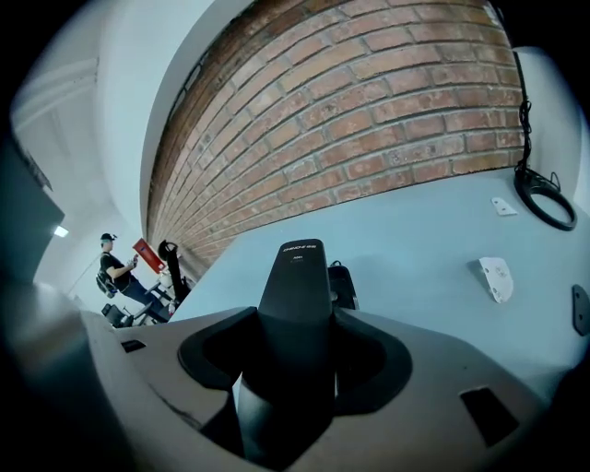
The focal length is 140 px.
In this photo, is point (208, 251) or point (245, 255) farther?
point (208, 251)

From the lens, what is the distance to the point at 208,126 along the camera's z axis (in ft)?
1.323

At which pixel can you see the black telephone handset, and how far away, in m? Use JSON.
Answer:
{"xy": [297, 294], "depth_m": 0.107}

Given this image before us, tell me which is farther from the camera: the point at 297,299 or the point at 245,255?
the point at 245,255

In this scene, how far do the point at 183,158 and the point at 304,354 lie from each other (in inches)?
34.16

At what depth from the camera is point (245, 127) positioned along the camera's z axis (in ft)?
1.233

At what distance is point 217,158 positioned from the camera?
48.6cm

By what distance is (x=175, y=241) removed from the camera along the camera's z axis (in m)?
1.417

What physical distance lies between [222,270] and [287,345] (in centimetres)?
49.4

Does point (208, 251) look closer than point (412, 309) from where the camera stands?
No

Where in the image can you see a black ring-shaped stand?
(542, 203)

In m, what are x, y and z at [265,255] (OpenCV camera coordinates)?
(-0.088, 0.064, 0.421)

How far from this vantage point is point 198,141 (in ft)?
1.500

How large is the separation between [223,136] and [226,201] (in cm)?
29.5

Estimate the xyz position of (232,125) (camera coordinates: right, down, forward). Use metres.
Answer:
(-0.211, -0.373, 0.382)

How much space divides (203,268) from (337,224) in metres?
1.798

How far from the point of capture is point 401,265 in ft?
0.616

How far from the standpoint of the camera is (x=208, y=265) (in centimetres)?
135.6

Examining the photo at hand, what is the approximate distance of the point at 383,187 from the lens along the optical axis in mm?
355
